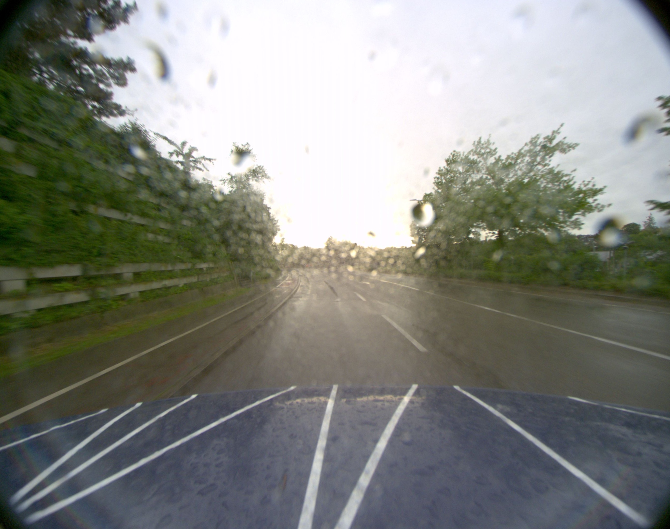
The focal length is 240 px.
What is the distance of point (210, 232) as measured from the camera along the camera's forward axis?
14.9 metres

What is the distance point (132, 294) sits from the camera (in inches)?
267

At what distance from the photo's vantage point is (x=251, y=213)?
80.7ft

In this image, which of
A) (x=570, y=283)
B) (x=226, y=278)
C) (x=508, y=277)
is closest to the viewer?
(x=570, y=283)

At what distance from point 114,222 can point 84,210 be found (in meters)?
0.97

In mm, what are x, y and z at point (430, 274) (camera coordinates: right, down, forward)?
(8347, 625, 20766)

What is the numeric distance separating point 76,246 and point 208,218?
8.79 metres

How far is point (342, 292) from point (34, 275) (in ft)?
34.8

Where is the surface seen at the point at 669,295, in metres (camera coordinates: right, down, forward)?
(9.43, 0.81, 6.65)

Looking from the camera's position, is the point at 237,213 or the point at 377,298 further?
the point at 237,213

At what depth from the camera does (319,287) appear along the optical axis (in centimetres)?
1677

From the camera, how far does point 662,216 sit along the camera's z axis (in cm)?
689

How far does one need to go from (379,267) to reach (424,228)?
11873 mm

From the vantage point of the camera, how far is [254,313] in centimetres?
810

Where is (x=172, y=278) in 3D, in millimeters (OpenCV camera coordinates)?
(-6086, 422, 8757)

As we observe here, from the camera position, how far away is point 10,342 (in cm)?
403

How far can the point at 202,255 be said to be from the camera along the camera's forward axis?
1157 centimetres

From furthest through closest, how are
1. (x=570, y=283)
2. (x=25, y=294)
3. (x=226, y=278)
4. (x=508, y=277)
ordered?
(x=226, y=278)
(x=508, y=277)
(x=570, y=283)
(x=25, y=294)

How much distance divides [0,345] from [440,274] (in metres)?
21.6

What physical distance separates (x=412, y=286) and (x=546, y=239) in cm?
992

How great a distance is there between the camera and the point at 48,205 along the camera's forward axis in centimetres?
526

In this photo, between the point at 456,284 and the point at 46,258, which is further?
the point at 456,284

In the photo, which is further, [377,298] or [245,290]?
[245,290]
